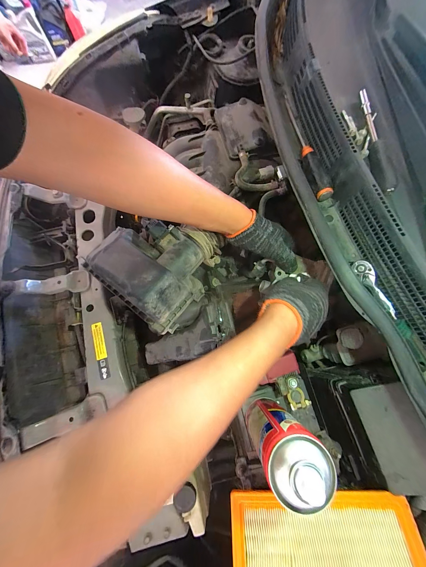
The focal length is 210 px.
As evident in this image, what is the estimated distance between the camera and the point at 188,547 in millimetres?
425

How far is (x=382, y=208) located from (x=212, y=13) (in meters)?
0.709

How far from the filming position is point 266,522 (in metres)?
0.289

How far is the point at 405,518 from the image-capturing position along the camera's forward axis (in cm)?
27.4

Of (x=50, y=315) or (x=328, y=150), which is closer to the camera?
(x=328, y=150)

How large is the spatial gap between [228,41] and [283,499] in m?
0.954

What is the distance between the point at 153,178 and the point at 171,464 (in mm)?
282

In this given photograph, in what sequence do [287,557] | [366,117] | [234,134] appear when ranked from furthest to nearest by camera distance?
[234,134] > [366,117] > [287,557]

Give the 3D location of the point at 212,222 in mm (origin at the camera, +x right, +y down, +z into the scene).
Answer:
(-1, -93, 321)

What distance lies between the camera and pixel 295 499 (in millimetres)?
194

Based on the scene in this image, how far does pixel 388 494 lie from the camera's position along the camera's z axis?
283mm

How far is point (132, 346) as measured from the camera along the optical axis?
49.7 centimetres

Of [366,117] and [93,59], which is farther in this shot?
[93,59]

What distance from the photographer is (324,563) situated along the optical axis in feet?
0.862

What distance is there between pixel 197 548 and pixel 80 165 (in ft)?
2.291

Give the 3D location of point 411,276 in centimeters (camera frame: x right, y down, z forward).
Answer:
(25.1, -0.9, 26.8)

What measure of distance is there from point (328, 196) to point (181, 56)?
26.09 inches

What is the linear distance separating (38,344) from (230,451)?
0.524 metres

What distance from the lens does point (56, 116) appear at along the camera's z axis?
0.657 feet

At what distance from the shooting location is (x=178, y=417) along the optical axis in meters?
0.179

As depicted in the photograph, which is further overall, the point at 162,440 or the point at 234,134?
the point at 234,134

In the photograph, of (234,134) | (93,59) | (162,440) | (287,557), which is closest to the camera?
(162,440)

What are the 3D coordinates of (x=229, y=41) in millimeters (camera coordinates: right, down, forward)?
(46, -672, 587)
